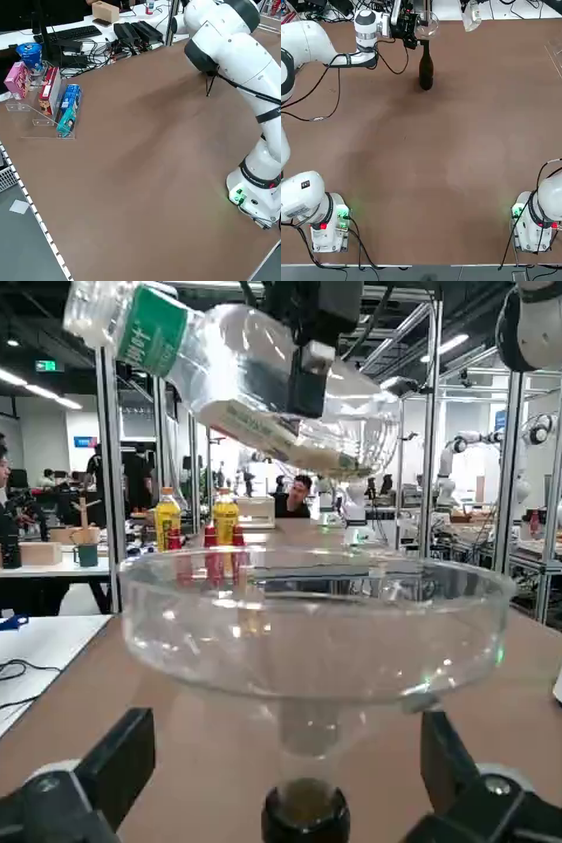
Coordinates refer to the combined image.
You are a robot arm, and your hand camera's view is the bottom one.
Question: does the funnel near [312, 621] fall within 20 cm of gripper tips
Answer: Yes.

